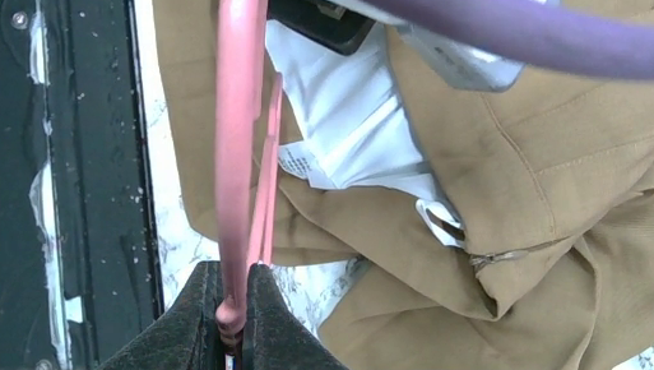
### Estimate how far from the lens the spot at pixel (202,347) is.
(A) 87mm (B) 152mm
(A)

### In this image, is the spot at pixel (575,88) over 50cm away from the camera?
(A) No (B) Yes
(A)

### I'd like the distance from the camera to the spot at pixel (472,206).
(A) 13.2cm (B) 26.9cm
(B)

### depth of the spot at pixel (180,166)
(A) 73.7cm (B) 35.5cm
(B)

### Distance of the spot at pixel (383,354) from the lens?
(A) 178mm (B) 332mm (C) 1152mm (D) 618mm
(B)

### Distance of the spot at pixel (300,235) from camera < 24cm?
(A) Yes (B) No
(B)

